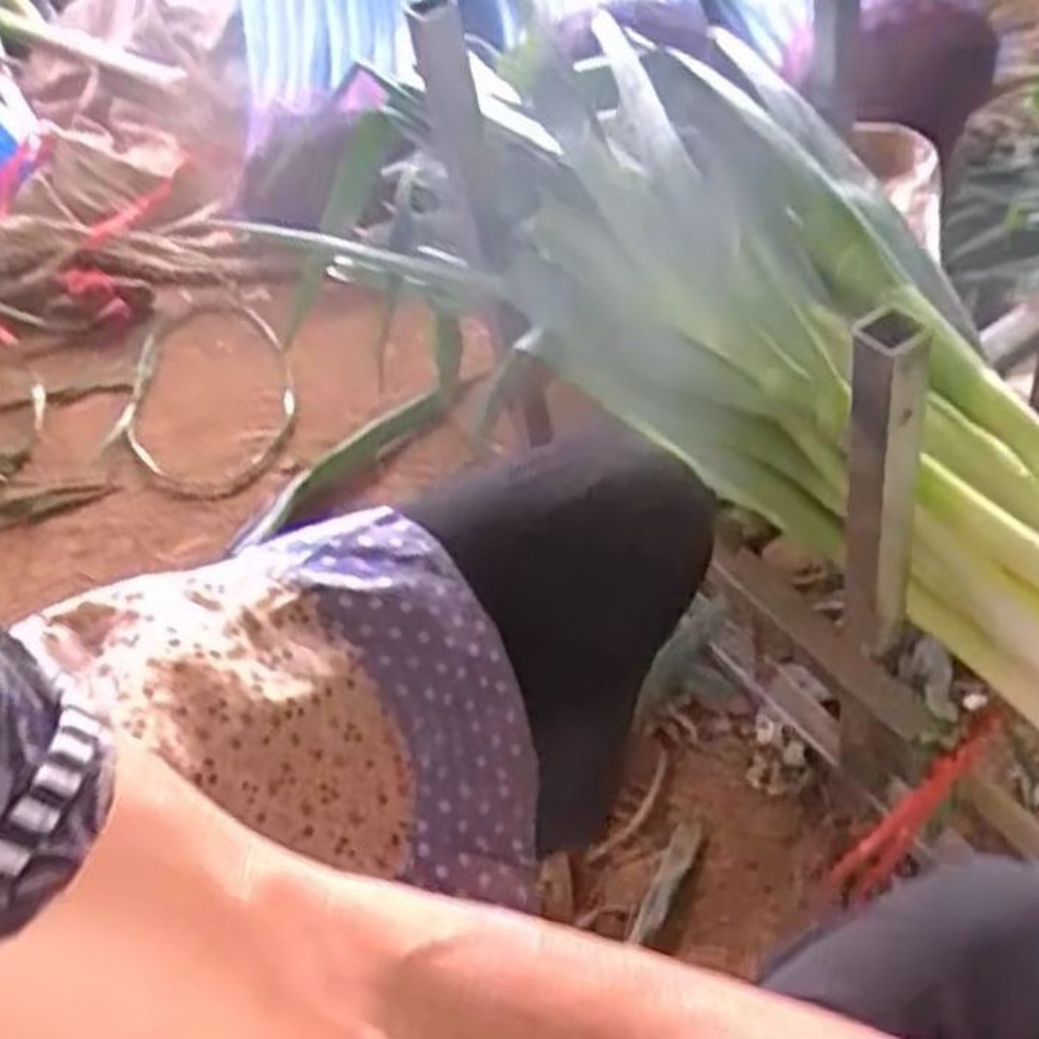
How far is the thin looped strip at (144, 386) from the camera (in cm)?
122.2
